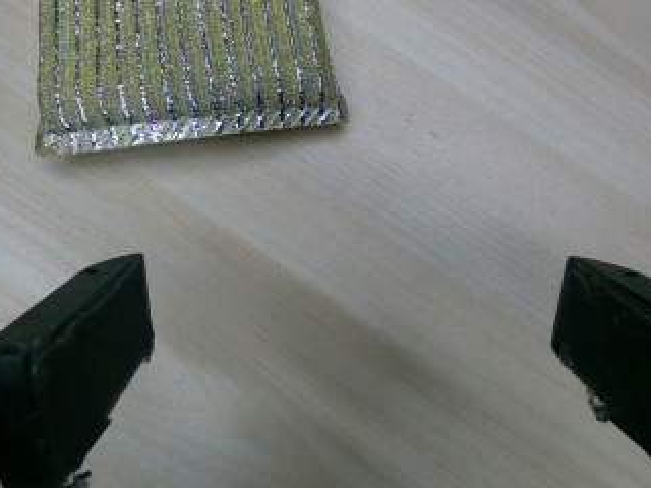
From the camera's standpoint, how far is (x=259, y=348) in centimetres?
14.0

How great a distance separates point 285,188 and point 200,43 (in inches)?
2.17

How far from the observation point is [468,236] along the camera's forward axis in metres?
0.148

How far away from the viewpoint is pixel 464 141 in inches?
5.96

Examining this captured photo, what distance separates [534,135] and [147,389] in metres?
0.153

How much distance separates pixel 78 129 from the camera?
13.4 cm

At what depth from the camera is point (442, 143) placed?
0.151 meters

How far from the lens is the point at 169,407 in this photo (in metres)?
0.136

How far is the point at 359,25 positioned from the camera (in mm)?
154

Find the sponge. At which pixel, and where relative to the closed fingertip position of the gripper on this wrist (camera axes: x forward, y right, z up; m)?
(188, 70), offset (0.029, -0.050, 0.063)

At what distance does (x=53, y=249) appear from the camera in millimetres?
140

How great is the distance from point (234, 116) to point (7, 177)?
78mm

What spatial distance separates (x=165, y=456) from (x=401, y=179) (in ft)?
0.380

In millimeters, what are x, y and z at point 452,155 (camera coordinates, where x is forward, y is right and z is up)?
(151, 43, 30)

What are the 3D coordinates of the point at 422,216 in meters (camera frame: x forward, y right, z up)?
(0.148, 0.032, 0.009)

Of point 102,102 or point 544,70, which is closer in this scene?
point 102,102
